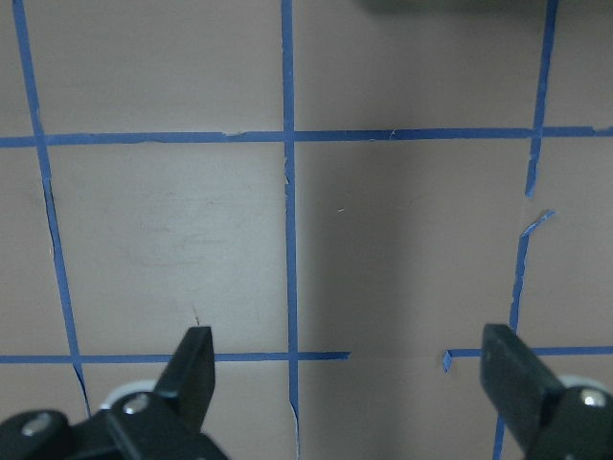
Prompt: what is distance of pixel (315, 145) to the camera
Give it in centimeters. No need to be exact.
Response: 43 centimeters

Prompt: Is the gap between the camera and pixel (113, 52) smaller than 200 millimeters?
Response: no

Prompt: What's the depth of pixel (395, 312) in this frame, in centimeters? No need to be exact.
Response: 48 centimeters

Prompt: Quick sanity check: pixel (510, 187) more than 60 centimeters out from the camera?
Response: no

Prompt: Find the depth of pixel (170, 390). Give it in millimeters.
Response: 108 millimeters

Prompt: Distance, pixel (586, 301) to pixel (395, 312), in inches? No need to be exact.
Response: 8 inches

